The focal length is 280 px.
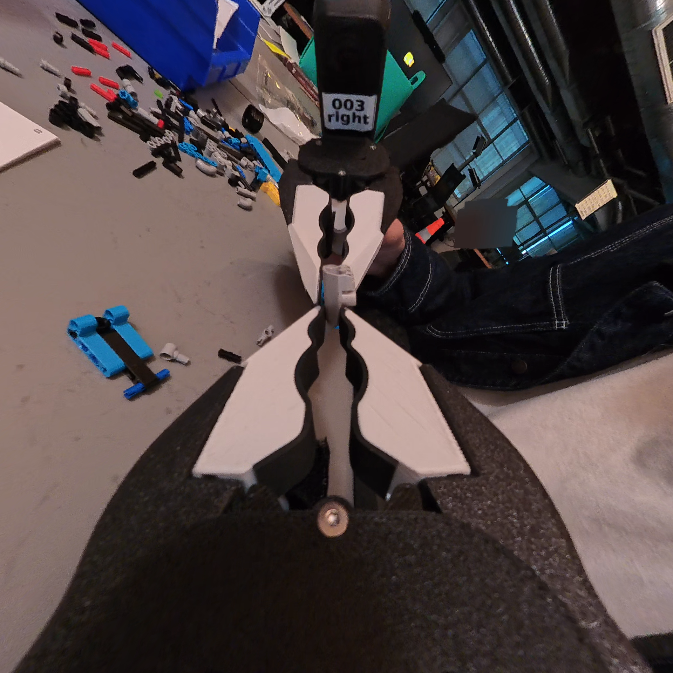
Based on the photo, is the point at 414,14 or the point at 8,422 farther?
the point at 414,14

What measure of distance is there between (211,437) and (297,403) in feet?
0.076

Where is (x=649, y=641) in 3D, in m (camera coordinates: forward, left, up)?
(0.183, -0.202, -0.197)

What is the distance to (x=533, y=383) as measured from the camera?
305 mm

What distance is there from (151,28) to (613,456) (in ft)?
2.037

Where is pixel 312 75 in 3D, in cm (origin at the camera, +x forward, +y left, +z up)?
(107.9, 9.0, 99.8)

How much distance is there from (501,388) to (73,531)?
376mm

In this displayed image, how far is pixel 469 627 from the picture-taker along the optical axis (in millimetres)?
40

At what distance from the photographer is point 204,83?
1.114 ft

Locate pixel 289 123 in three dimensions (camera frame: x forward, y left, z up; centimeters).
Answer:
(54.0, 9.0, 40.8)

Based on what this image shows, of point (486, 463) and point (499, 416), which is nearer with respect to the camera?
point (486, 463)

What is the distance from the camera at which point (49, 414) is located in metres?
0.125

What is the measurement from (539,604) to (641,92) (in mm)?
4689

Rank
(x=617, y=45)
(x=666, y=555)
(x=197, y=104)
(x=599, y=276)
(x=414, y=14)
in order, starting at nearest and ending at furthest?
(x=666, y=555), (x=599, y=276), (x=197, y=104), (x=617, y=45), (x=414, y=14)

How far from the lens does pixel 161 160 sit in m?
0.263

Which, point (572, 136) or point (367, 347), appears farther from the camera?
point (572, 136)

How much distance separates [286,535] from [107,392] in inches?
5.68

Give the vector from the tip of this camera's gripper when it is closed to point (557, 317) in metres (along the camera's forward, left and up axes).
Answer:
(0.144, -0.232, 0.006)

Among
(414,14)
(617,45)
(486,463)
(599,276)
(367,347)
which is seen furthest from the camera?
(414,14)

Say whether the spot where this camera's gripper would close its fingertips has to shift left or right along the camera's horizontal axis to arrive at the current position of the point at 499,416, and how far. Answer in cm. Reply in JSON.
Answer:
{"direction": "right", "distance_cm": 17.6}

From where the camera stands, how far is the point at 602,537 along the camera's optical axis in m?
0.218

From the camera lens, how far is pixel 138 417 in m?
0.148

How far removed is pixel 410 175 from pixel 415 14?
3112 mm

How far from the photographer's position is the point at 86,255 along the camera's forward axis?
0.565 feet

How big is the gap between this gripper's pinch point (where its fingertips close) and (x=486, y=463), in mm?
104

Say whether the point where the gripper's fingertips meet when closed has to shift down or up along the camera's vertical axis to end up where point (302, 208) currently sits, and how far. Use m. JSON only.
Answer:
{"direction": "up", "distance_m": 0.075}

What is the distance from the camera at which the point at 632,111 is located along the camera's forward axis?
3710 mm
